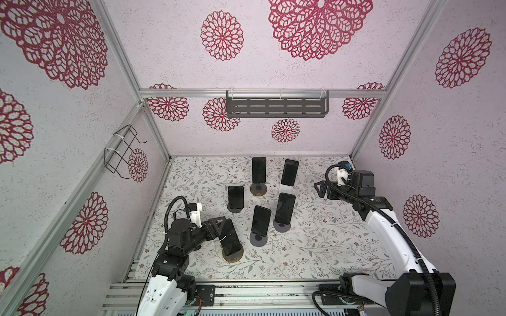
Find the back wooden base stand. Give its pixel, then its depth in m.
(257, 189), 1.074 m
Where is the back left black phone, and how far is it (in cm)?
(258, 163), 96.4 cm
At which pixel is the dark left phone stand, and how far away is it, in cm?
(233, 207), 96.1 cm
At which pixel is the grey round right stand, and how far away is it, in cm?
(280, 227), 93.7 cm
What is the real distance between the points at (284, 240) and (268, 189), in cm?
28.8
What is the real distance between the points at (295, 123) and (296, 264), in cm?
73.5
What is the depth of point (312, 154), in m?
1.280
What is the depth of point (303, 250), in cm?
87.0
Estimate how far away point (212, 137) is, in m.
1.170
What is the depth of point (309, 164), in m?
1.204
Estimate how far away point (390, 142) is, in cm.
96.4
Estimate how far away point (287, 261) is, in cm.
84.5
